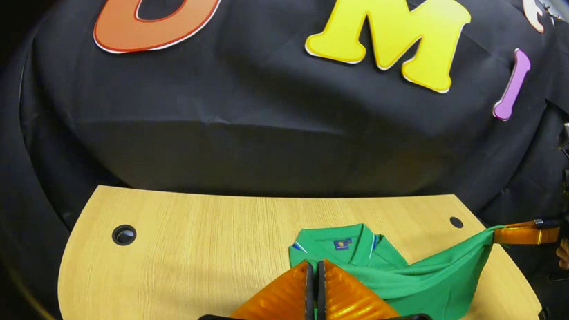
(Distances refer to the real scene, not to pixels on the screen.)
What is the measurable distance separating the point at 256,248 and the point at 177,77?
0.37m

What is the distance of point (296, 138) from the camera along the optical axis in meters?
0.43

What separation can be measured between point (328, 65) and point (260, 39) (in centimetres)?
13.1

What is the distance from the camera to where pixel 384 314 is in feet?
0.22

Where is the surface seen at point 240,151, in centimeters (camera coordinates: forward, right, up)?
(43.2, -8.8, 2.1)

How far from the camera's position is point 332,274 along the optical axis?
112mm

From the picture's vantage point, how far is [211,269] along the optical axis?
30.6 cm

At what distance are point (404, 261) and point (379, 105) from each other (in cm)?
36.0

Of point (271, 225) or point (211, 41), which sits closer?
point (211, 41)

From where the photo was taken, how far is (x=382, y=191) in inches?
21.75

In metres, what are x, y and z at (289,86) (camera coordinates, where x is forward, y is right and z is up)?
(0.375, 0.005, 0.150)

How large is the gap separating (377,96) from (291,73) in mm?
174

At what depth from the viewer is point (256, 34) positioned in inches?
12.59

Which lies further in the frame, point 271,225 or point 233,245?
point 271,225

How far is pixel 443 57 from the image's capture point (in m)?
0.33

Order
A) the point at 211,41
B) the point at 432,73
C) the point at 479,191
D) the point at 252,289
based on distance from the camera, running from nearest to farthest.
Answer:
the point at 252,289
the point at 211,41
the point at 432,73
the point at 479,191

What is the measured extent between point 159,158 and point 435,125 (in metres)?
0.62

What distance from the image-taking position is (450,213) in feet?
1.67

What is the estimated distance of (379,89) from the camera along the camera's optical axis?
382 millimetres

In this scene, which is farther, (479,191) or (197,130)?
(479,191)

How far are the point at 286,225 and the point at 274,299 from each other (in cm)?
34.4

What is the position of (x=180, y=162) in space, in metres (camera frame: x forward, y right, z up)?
(0.425, -0.217, -0.002)

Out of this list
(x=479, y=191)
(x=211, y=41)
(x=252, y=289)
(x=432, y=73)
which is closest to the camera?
(x=252, y=289)
